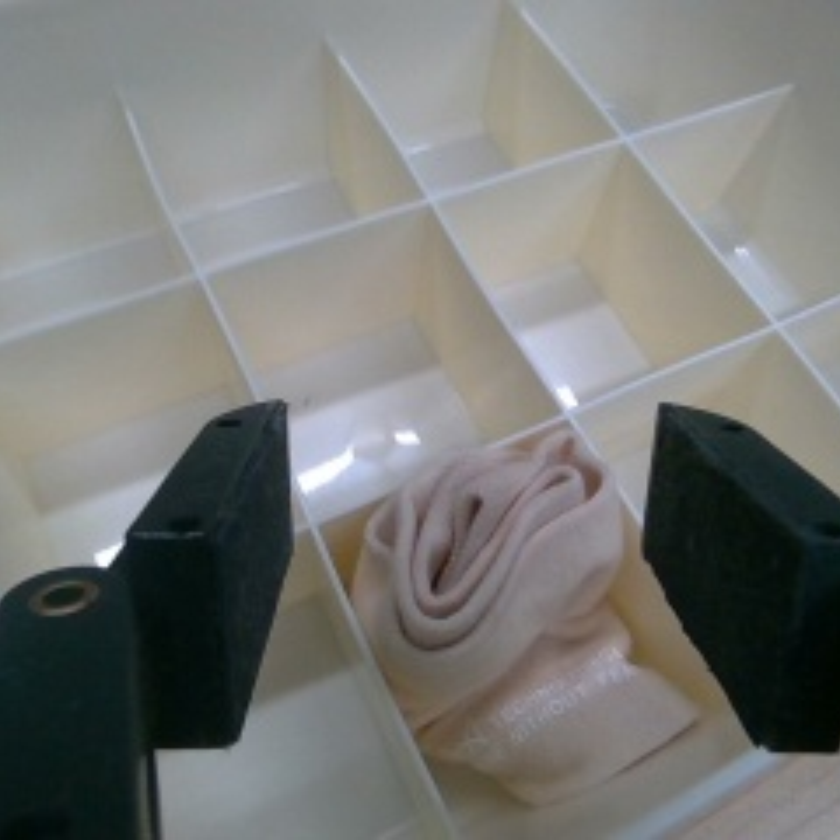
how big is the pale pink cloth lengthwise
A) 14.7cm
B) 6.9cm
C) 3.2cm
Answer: B)
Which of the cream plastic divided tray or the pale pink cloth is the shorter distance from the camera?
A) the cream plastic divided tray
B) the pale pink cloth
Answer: B)
